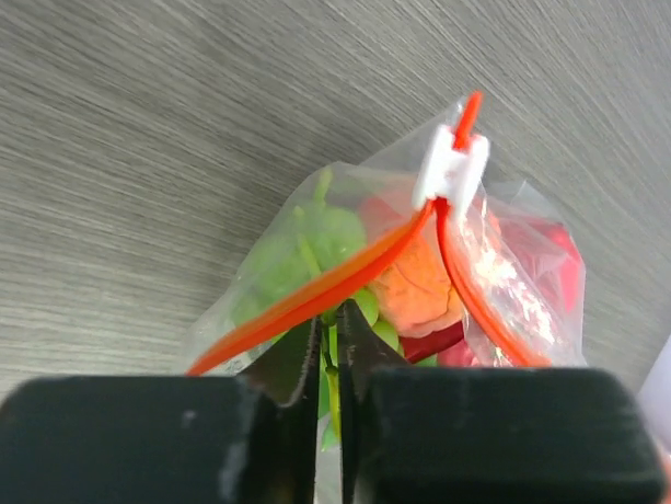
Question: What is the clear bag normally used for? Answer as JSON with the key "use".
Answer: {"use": "holding and storing items"}

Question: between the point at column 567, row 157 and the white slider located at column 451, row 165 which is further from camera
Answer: the point at column 567, row 157

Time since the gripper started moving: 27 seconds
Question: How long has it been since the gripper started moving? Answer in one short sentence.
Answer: It has been 27 seconds since the gripper started moving.

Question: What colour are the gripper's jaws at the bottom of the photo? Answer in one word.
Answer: Black

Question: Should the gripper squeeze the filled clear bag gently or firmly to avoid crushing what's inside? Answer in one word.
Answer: Gently

